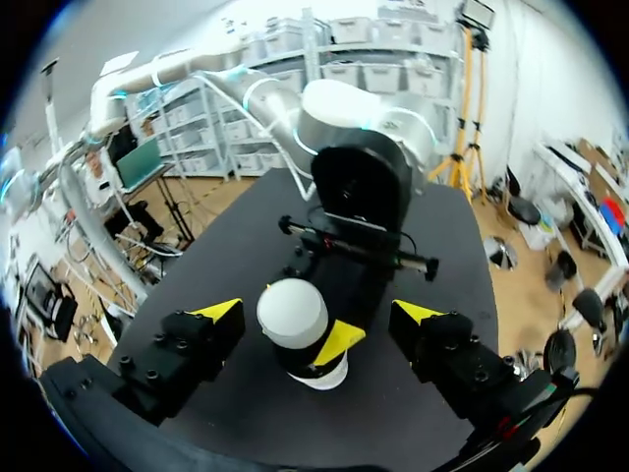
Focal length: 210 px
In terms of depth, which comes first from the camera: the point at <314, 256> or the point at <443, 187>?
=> the point at <314, 256>
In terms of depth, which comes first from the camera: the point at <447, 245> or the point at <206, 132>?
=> the point at <447, 245>
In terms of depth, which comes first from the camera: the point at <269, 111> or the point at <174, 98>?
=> the point at <269, 111>
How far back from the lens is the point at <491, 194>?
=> about 1730 mm
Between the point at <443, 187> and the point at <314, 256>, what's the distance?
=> about 553 mm
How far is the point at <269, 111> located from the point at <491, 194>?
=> about 2509 mm
